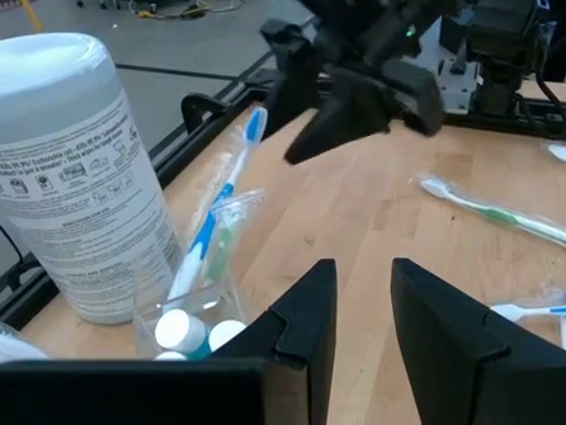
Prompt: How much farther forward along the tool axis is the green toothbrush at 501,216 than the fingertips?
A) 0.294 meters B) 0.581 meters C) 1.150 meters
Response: A) 0.294 meters

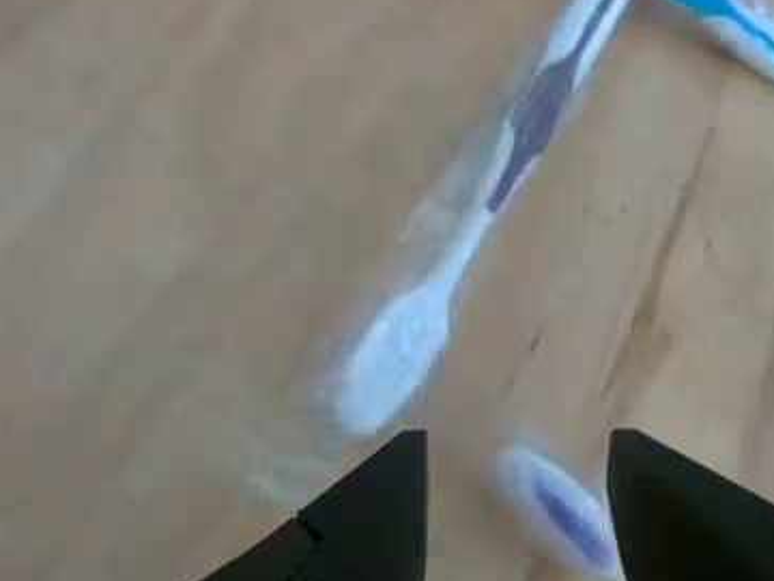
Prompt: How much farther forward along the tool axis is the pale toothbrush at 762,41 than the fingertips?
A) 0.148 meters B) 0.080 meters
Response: A) 0.148 meters

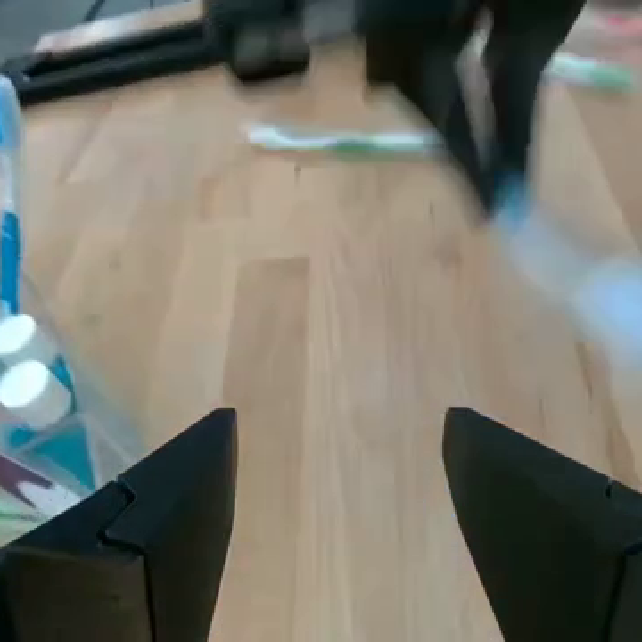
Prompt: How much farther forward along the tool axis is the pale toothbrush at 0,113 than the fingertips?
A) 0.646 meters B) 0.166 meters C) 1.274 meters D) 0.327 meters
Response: B) 0.166 meters

